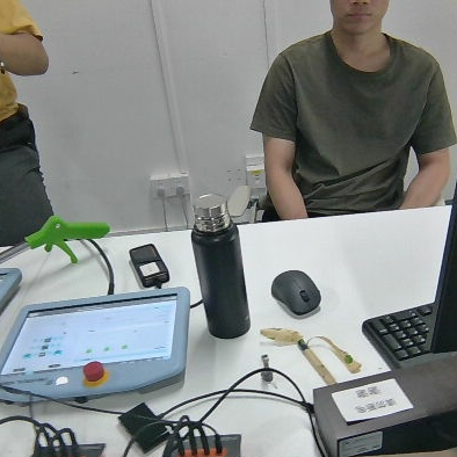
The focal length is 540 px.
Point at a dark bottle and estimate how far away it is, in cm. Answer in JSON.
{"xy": [217, 249], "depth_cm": 75.8}
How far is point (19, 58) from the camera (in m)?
1.331
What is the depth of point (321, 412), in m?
0.626
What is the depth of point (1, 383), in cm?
77.4
